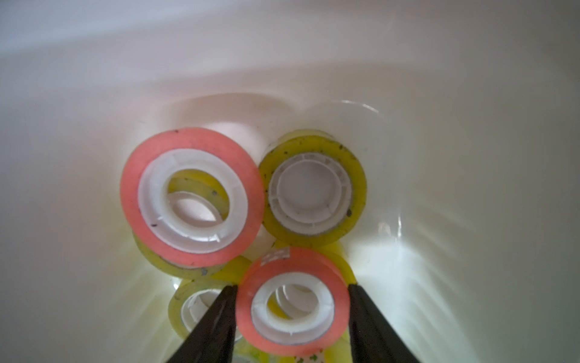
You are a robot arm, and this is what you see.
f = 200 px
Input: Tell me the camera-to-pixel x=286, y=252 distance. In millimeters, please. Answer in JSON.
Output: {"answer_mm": 82}
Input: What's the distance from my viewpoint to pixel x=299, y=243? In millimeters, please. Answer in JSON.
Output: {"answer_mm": 93}
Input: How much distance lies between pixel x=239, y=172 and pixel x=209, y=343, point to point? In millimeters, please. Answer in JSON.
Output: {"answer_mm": 52}
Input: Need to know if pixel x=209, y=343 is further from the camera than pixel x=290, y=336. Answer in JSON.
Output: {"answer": false}
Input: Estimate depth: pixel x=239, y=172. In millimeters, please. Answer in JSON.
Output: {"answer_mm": 74}
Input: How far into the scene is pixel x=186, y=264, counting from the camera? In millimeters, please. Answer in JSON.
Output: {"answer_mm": 82}
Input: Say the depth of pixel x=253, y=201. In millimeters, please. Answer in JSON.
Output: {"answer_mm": 79}
